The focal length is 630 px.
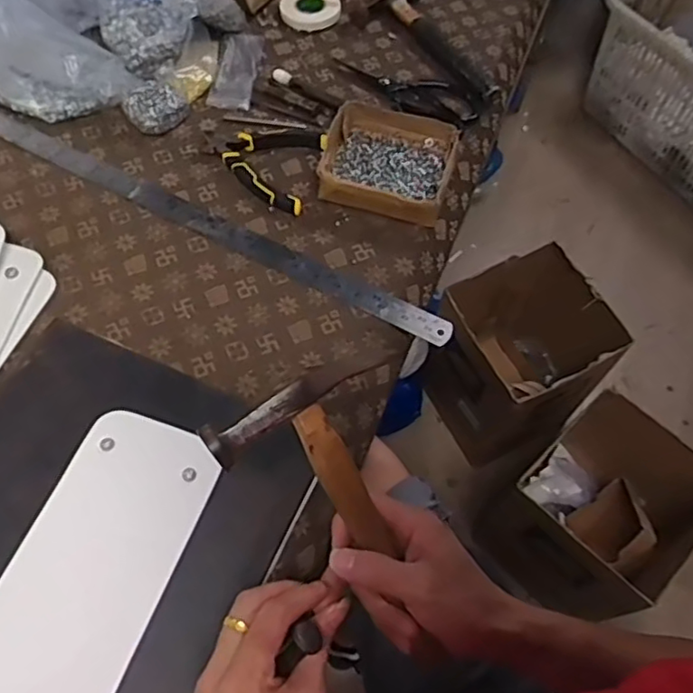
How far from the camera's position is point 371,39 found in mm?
830

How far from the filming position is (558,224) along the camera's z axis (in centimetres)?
158.2

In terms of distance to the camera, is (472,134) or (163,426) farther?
(472,134)

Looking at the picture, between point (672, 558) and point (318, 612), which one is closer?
point (318, 612)

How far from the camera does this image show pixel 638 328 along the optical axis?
1471 millimetres

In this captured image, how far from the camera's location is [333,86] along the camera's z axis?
0.782m

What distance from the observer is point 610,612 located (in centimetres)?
102.9

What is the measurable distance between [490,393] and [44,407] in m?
0.746

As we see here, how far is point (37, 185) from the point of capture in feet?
2.255

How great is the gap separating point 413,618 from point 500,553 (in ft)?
2.652

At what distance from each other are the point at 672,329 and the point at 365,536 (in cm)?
127.4

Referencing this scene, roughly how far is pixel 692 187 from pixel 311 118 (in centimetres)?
131.0

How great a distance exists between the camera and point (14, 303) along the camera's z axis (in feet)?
1.986

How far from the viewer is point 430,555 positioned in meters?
0.426

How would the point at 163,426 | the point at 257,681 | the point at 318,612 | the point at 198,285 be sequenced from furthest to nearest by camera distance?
the point at 198,285 → the point at 163,426 → the point at 318,612 → the point at 257,681

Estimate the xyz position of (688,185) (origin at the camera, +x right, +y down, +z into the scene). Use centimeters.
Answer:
(89.8, -42.4, 166.5)

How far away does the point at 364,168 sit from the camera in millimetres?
706

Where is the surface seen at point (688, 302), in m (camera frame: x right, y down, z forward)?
(0.815, -0.104, 1.509)

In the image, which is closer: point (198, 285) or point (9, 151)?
point (198, 285)

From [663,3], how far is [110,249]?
66.50 inches

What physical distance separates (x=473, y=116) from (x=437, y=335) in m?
0.311

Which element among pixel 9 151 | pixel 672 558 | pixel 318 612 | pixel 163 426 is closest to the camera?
pixel 318 612

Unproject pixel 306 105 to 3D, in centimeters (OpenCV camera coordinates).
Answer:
(-4.8, -28.6, 75.2)
